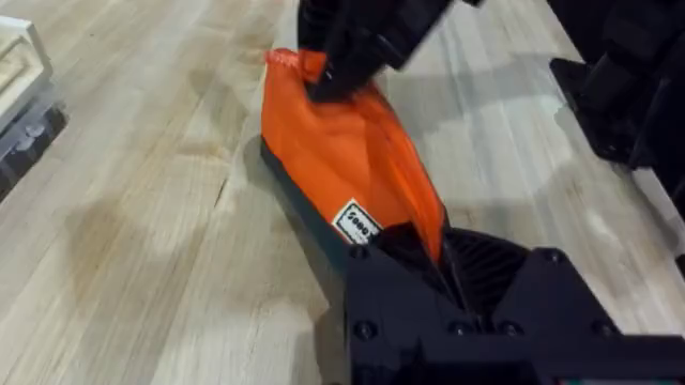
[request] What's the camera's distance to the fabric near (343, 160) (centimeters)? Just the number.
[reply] 22
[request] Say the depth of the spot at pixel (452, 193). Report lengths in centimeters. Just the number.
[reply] 36
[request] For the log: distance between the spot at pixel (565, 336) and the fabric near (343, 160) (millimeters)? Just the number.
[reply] 137
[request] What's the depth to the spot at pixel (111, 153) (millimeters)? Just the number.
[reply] 316
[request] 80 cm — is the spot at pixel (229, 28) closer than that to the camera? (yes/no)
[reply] Yes
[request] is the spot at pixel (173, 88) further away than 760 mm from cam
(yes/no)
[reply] No
